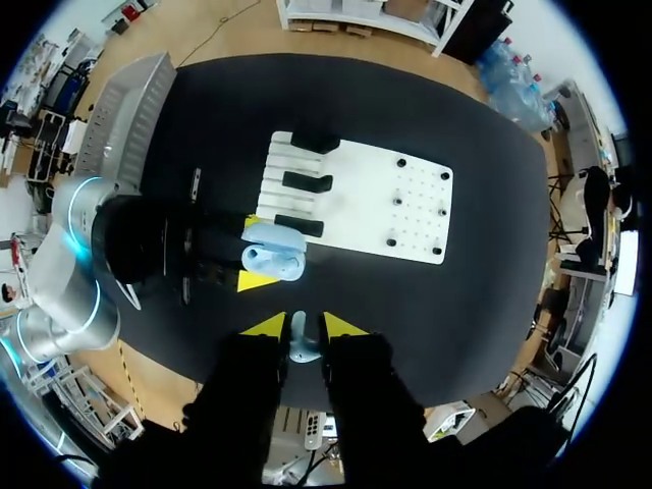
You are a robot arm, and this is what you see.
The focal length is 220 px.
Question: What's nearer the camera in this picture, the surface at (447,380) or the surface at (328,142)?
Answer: the surface at (328,142)

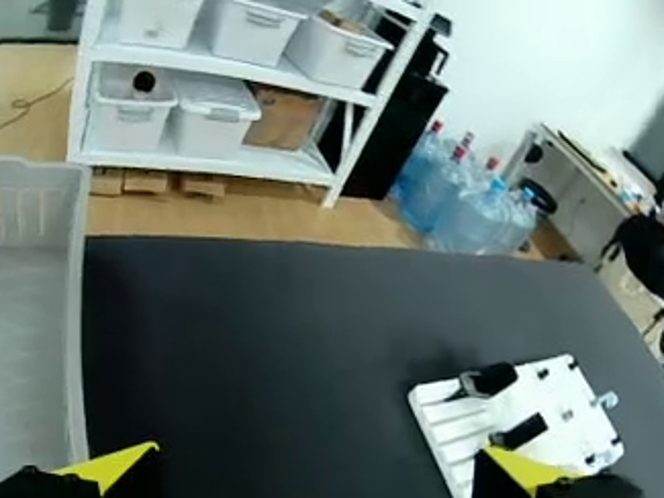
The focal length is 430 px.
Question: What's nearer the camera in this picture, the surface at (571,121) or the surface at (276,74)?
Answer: the surface at (276,74)

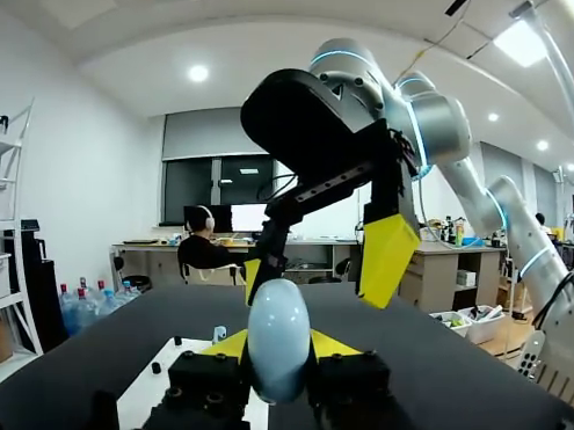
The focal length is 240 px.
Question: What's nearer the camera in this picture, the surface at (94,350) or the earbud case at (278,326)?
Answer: the earbud case at (278,326)

